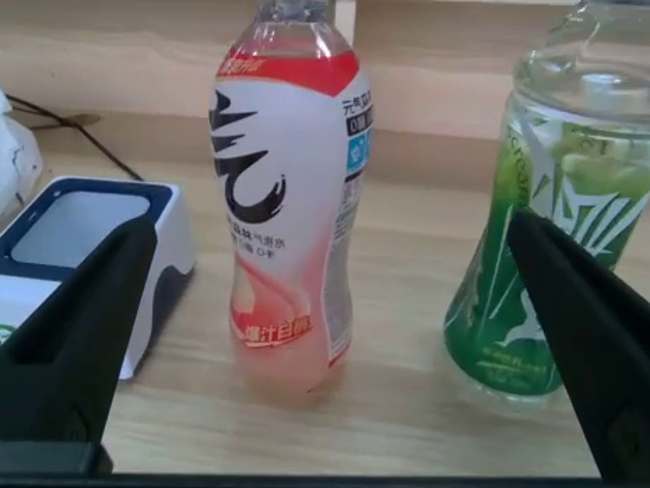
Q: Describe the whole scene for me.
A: Two drink bottles stand on a light wood-look surface, a pink one with a white and red label near the middle and a green-labelled one on the right. A white and dark blue device with a flat panel sits on the left, with a black cable behind it. Black gripper fingers reach in from both sides of the frame.
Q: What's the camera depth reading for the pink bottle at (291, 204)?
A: 17.2 cm
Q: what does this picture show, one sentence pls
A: A black gripper faces a light wood-look surface holding a pink drink bottle, a green-labelled bottle and a white and blue device.
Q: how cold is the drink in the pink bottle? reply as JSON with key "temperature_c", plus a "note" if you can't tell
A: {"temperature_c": null, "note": "The drink's temperature can't be told from a photo."}
